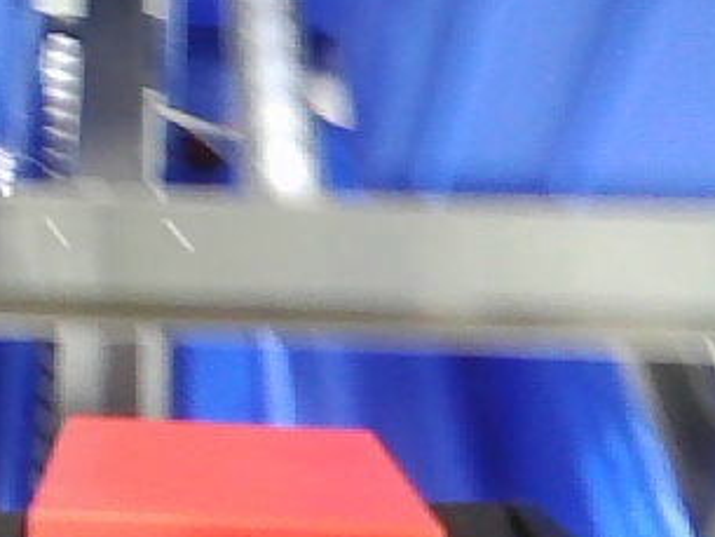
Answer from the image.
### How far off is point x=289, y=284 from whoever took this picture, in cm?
Somewhere near 57.9 centimetres.

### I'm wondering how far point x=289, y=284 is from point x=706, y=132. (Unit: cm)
I'd say 20.5 centimetres.

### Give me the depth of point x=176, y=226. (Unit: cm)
About 53.9 centimetres.

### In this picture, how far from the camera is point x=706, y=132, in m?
The depth is 0.562 metres.

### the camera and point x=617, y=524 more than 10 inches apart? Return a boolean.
true

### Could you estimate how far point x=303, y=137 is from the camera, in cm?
It's roughly 58.4 centimetres from the lens.

